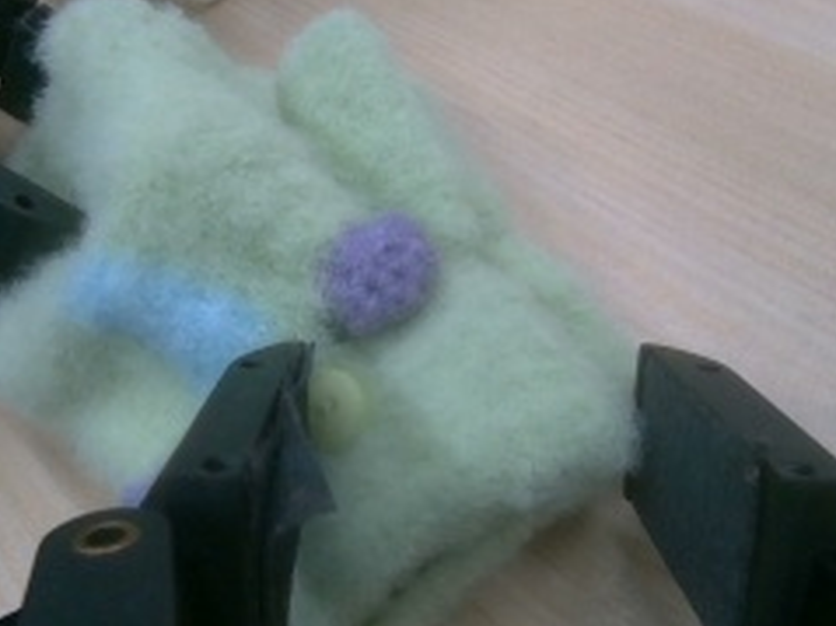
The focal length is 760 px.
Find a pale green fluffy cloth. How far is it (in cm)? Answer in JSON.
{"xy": [225, 162], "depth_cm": 12.8}
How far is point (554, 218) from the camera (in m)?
0.146
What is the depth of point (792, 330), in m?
0.123
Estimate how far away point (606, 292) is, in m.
0.136
